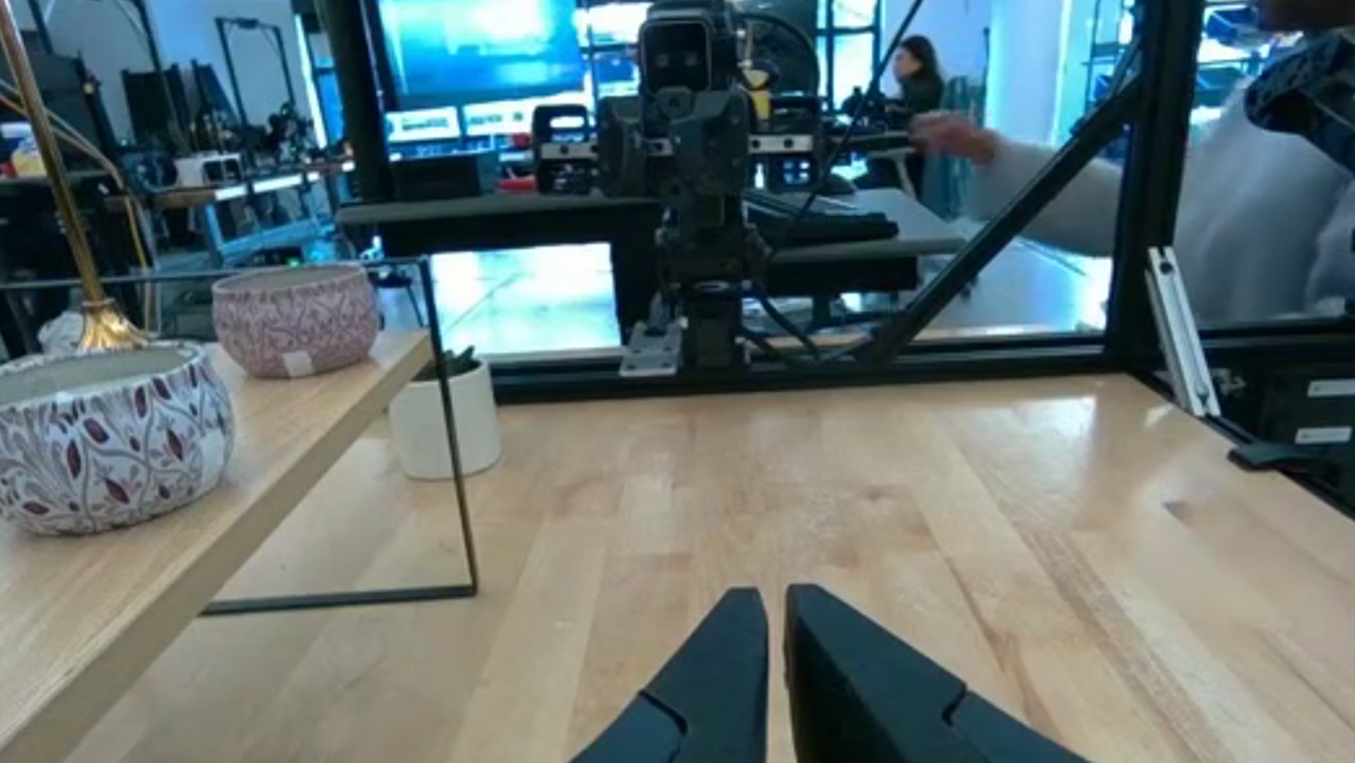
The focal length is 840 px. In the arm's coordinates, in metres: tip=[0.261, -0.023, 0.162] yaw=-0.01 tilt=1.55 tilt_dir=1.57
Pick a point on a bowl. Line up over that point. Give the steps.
Bowl: at (94, 432)
Where the gripper would land: below the picture
Error right in the picture ~ -0.150 m
Error up in the picture ~ 0.089 m
Picture right, in the arm's axes = (cos(yaw), sin(yaw)) = (cos(-0.01), sin(-0.01)) = (1.000, -0.010)
Picture up, in the arm's axes = (-sin(yaw), cos(yaw)) = (0.010, 1.000)
Move = error right * picture right + error up * picture up = -0.150 * (1.000, -0.010) + 0.089 * (0.010, 1.000) = (-0.149, 0.090) m
Target = tip + move = (0.261, -0.023) + (-0.149, 0.090) = (0.112, 0.067) m
Length of the move = sqrt((-0.149)**2 + 0.090**2) = 0.174 m
Lined up before the move (within 0.02 m)? 0.174 >= 0.02, so no
